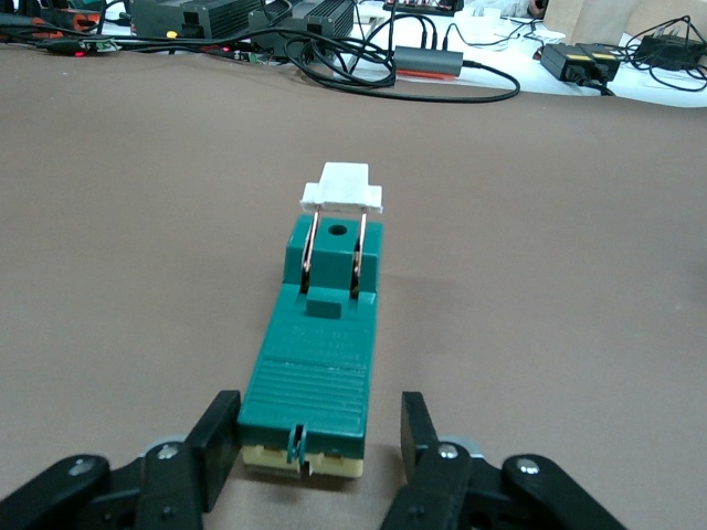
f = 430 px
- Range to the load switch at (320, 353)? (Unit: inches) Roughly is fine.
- The depth is 6 in.
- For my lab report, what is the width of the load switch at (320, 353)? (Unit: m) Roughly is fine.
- I'd put it at 0.04 m.
